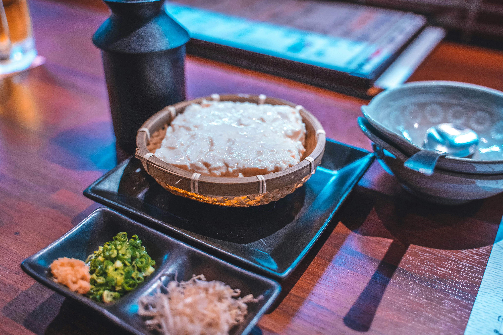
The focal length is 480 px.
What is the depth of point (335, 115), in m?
0.536
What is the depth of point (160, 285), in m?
0.311
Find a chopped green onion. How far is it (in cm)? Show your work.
Position in the image: (118, 267)
Opposite edges: (90, 297), (141, 240)
Apparent span = √((141 - 90)² + (297 - 240)²) = 76 px
Physical span ≈ 5.0 cm
Depth = focal length · physical span / apparent span = 480 · 5.0 / 76 = 31.6 cm
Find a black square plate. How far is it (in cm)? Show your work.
Position in the image: (241, 227)
Opposite edges: (86, 195), (341, 203)
Apparent span = √((341 - 86)² + (203 - 195)²) = 255 px
Physical span ≈ 20.3 cm
Depth = focal length · physical span / apparent span = 480 · 20.3 / 255 = 38.2 cm
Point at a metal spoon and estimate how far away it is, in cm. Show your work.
Position in the image: (443, 146)
Opposite edges: (405, 166), (473, 130)
Apparent span = √((473 - 405)² + (166 - 130)²) = 77 px
Physical span ≈ 6.6 cm
Depth = focal length · physical span / apparent span = 480 · 6.6 / 77 = 41.1 cm
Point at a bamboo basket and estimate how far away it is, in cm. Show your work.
Position in the image: (226, 184)
Opposite edges: (136, 155), (317, 165)
Apparent span = √((317 - 136)² + (165 - 155)²) = 181 px
Physical span ≈ 13.4 cm
Depth = focal length · physical span / apparent span = 480 · 13.4 / 181 = 35.5 cm
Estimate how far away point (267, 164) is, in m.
0.353
